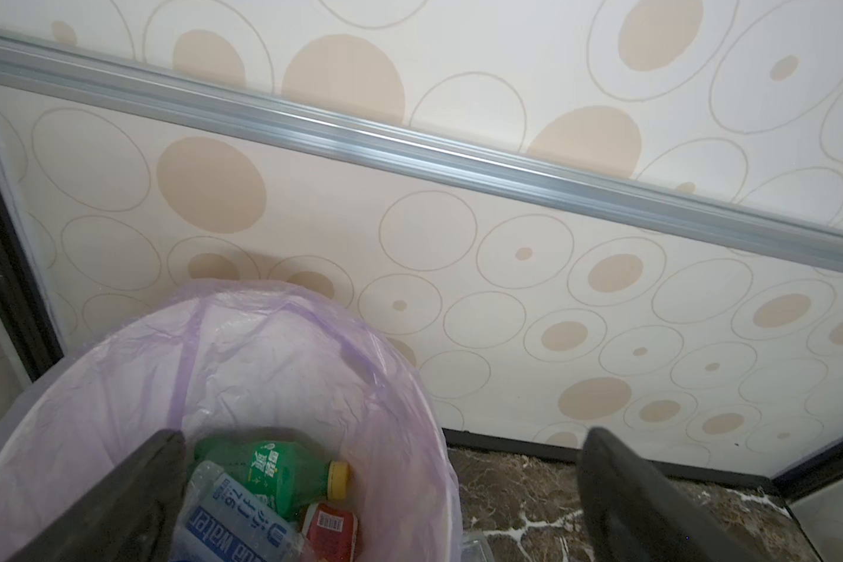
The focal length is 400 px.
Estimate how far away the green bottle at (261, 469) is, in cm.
41.0
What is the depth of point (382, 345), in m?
0.322
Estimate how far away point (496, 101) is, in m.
0.336
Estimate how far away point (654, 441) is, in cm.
66.6
